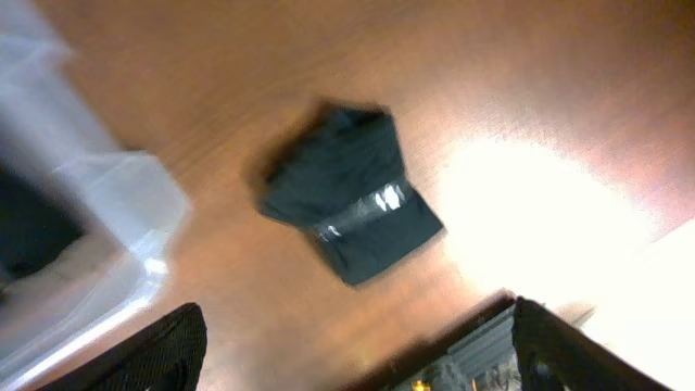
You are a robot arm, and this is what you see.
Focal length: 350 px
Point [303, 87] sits 0.321 m from the camera.
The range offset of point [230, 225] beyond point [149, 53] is 0.048 m.
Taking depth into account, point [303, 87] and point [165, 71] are 0.119 m apart.
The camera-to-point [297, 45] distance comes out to 0.311 m.
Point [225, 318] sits 0.372 m from the camera.
